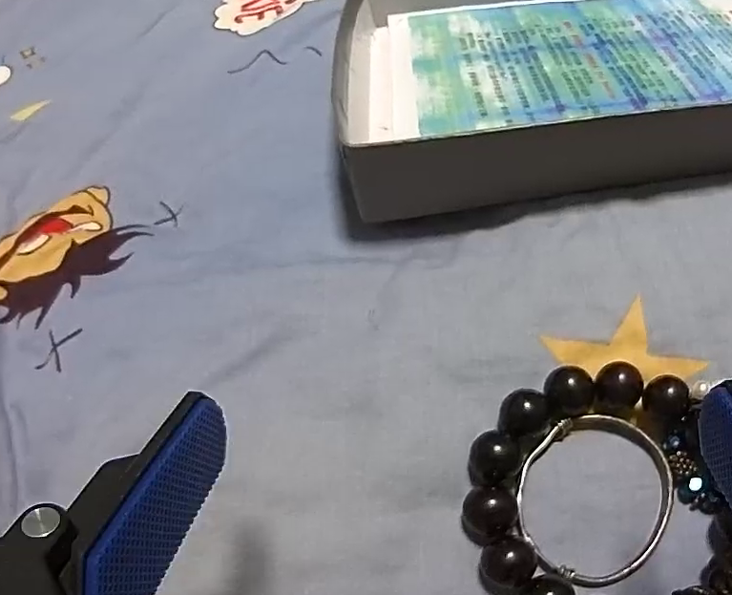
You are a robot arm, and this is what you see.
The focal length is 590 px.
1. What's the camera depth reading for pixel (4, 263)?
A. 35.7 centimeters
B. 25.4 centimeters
B
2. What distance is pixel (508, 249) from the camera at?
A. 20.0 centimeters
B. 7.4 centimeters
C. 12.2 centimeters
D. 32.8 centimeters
A
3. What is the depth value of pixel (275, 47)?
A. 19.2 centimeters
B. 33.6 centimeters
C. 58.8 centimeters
B
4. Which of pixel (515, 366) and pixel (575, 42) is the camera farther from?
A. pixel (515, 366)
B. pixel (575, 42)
B
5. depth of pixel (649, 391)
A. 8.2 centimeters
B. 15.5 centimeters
B
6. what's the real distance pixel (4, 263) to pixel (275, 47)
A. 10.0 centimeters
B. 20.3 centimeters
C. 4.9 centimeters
B
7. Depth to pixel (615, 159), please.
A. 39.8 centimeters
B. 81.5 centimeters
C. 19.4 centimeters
C
